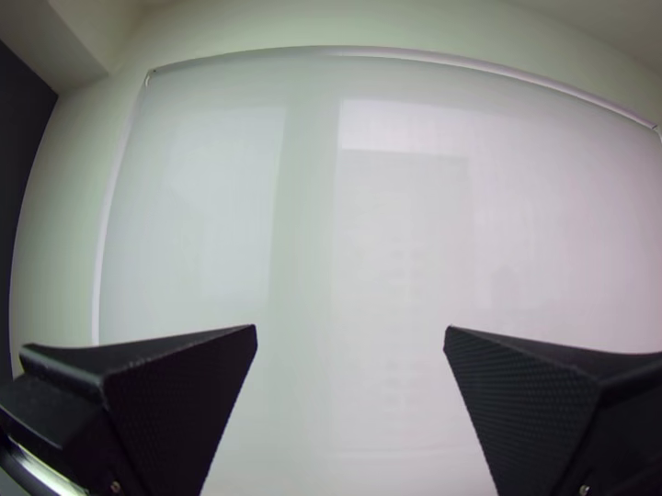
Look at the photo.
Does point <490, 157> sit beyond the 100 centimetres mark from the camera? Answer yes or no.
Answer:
no
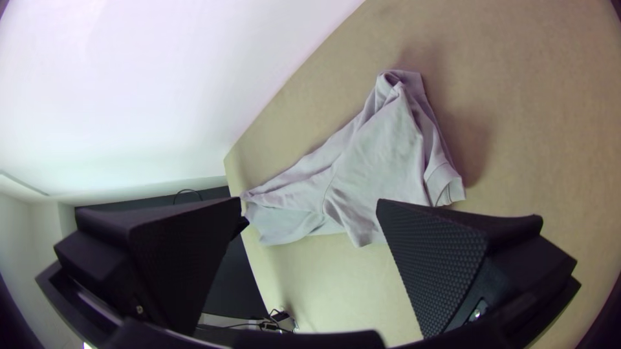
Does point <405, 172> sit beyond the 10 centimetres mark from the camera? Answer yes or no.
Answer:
yes
